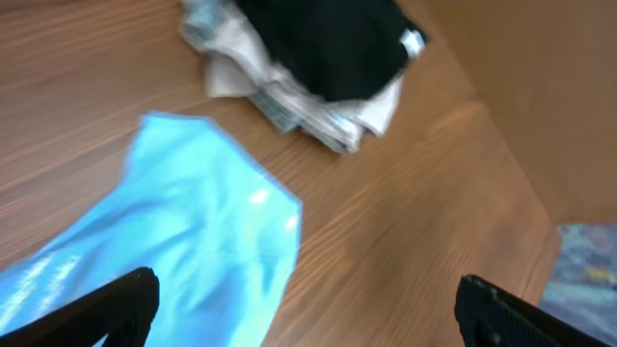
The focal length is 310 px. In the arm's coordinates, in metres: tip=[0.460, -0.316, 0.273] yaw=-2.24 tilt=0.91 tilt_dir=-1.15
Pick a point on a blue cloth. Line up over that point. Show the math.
Blue cloth: at (196, 220)
Spot straight below the gripper: (173, 278)
Offset right in the image ≈ 0.016 m
Offset up in the image ≈ 0.062 m
Image right, in the arm's axes = (cos(yaw), sin(yaw)) = (cos(-2.24), sin(-2.24)) = (-0.620, -0.784)
Image up, in the arm's axes = (-sin(yaw), cos(yaw)) = (0.784, -0.620)
Move = offset right × image right + offset up × image up = 0.016 × (-0.620, -0.784) + 0.062 × (0.784, -0.620) = (0.039, -0.051) m
New position = tip + move = (0.460, -0.316) + (0.039, -0.051) = (0.499, -0.367) m
Distance to move = √(0.039² + (-0.051)²) = 0.064 m
Lined up before moving (within 0.02 m)? 0.064 ≥ 0.02, so no
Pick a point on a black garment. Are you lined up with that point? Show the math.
Black garment: at (331, 38)
Spot straight below the gripper: (173, 278)
Offset right in the image ≈ 0.107 m
Offset up in the image ≈ 0.248 m
Image right, in the arm's axes = (cos(yaw), sin(yaw)) = (cos(-2.24), sin(-2.24)) = (-0.620, -0.784)
Image up, in the arm's axes = (-sin(yaw), cos(yaw)) = (0.784, -0.620)
Move = offset right × image right + offset up × image up = 0.107 × (-0.620, -0.784) + 0.248 × (0.784, -0.620) = (0.128, -0.238) m
New position = tip + move = (0.460, -0.316) + (0.128, -0.238) = (0.588, -0.554) m
Distance to move = √(0.128² + (-0.238)²) = 0.270 m
Lined up (within 0.02 m)? 0.270 ≥ 0.02, so no
